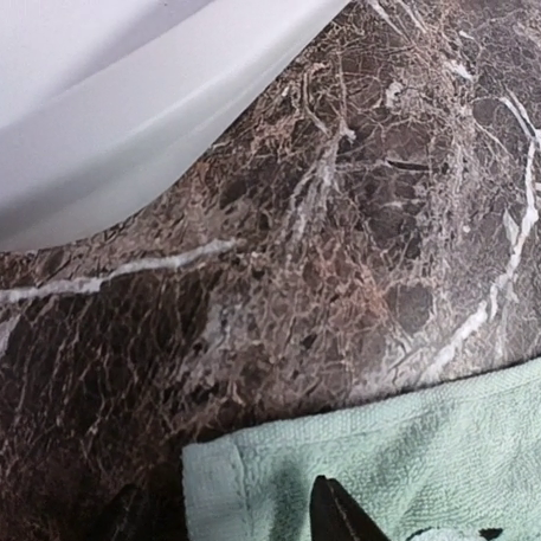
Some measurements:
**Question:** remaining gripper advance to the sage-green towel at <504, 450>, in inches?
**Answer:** 0.4 inches

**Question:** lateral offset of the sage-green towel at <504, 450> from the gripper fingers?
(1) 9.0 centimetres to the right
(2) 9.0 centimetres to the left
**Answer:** 1

